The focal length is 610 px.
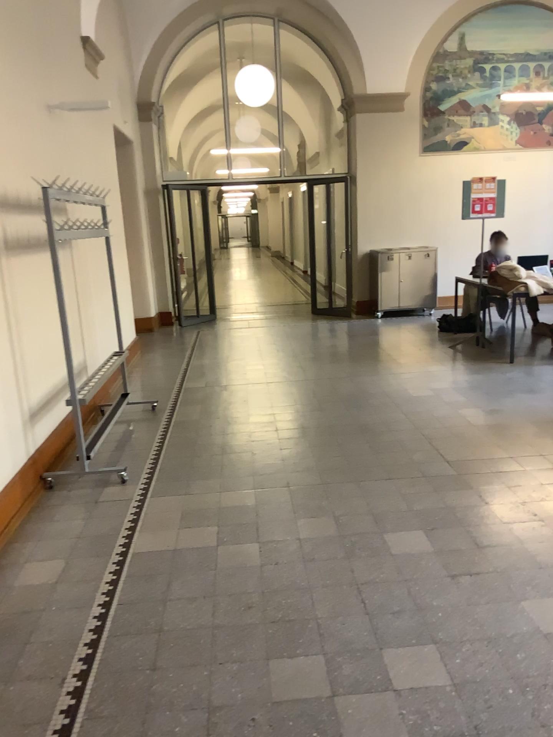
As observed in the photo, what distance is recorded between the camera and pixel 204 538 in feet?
9.84

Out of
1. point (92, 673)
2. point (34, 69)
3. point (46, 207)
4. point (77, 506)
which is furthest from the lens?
point (34, 69)

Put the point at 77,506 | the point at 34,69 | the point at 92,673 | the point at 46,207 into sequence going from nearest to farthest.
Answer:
the point at 92,673 → the point at 46,207 → the point at 77,506 → the point at 34,69

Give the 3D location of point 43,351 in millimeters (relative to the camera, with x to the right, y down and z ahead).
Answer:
(-1425, -56, 3742)

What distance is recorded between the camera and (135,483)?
144 inches

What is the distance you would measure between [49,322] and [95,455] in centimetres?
94

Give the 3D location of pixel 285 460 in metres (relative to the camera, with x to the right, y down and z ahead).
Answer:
(0.06, 0.65, 3.93)

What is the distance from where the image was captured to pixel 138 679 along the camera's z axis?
208 cm

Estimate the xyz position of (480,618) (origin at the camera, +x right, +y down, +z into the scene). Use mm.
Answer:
(770, 969, 2283)

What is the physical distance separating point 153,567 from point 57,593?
41 centimetres

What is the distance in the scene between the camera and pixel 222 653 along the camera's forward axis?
219cm

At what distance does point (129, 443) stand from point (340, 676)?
2.63 m

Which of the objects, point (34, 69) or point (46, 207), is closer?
point (46, 207)

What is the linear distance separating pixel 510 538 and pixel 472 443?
4.09 feet

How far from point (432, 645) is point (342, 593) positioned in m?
0.44

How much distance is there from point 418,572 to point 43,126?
3.79m

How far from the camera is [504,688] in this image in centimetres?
196

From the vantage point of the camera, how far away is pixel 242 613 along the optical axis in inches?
94.6

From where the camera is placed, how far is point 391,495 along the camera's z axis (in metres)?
3.36

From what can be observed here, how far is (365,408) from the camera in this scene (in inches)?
189

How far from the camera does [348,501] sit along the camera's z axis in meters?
3.32

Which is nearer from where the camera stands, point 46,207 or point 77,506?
point 46,207
